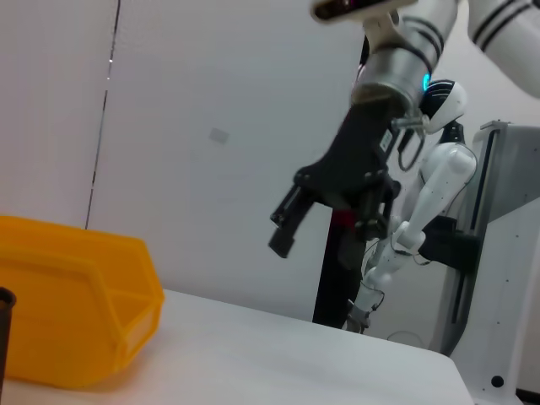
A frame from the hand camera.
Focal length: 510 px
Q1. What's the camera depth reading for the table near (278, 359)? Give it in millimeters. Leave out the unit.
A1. 605

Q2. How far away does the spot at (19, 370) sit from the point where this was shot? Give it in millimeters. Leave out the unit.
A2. 442

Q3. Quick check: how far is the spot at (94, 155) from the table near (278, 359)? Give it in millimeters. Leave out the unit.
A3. 464

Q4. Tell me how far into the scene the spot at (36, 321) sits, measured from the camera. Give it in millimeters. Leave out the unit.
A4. 436

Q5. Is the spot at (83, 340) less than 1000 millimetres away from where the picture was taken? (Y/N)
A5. Y

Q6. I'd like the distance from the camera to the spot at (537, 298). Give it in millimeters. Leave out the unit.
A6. 2673

